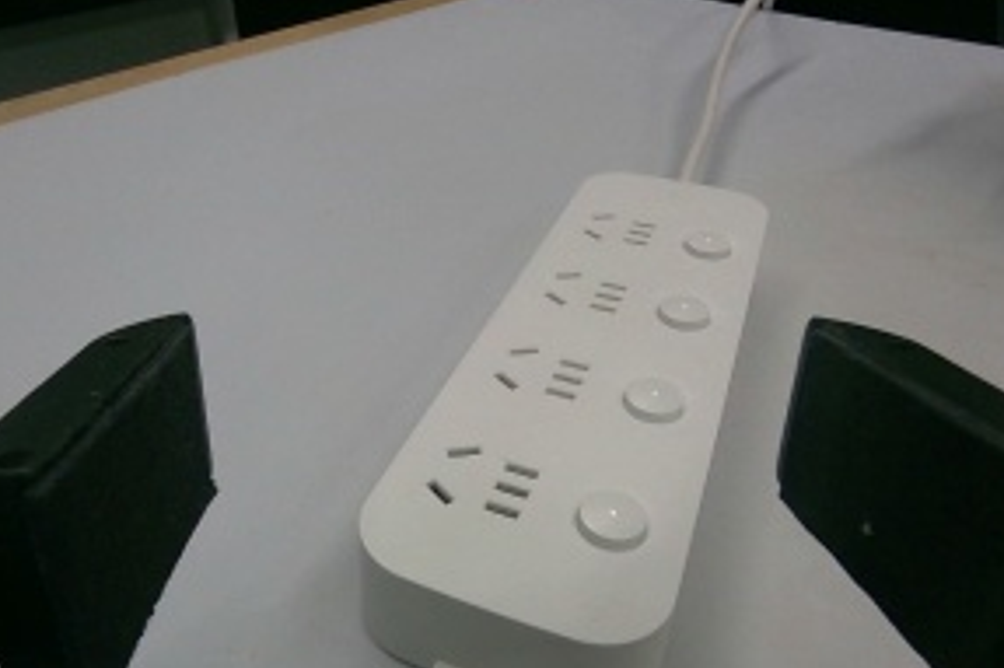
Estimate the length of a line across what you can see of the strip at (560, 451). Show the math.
Physical span ~ 6.7 cm
Opposite edges: (423, 418), (702, 485)
Apparent span = sqrt((702 - 423)**2 + (485 - 418)**2) = 287 px
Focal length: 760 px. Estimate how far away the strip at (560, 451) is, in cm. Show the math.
Distance from the camera = focal length * physical span / apparent span = 760 * 6.7 / 287 = 17.7 cm
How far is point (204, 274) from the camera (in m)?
0.300
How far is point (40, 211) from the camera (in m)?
0.345
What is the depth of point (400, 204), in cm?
34.3
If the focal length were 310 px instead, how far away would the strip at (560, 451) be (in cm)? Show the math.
Distance from the camera = focal length * physical span / apparent span = 310 * 6.7 / 287 = 7.2 cm
